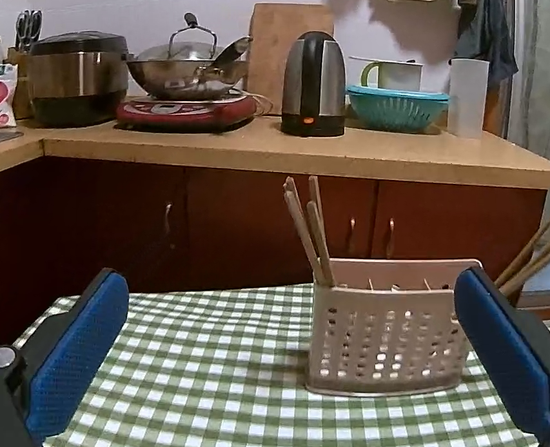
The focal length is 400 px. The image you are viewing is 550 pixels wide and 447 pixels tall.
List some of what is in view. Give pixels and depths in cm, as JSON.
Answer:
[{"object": "wok", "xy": [187, 68], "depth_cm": 84.7}, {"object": "kettle", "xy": [314, 84], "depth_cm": 80.3}]

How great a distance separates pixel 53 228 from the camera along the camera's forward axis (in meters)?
0.857

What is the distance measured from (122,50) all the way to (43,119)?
0.293 meters

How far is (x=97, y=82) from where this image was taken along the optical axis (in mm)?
891

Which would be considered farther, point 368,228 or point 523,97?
point 523,97

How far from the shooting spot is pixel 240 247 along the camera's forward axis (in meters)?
0.798

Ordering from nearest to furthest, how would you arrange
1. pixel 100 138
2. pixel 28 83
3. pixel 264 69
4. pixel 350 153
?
pixel 350 153, pixel 100 138, pixel 28 83, pixel 264 69

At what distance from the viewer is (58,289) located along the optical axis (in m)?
0.893

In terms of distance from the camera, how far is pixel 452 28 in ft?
3.500

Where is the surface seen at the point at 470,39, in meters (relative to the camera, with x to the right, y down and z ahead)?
(0.590, -0.535, 0.996)

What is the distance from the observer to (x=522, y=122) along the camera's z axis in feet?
4.541

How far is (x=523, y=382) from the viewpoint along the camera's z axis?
7.1 cm

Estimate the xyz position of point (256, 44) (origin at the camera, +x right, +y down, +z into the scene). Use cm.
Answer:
(-6.0, -54.8, 114.0)

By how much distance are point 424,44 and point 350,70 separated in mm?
331

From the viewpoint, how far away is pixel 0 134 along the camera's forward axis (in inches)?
30.66

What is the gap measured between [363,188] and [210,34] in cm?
48.4

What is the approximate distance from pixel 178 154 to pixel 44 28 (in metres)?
1.081

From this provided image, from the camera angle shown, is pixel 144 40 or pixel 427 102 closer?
pixel 427 102
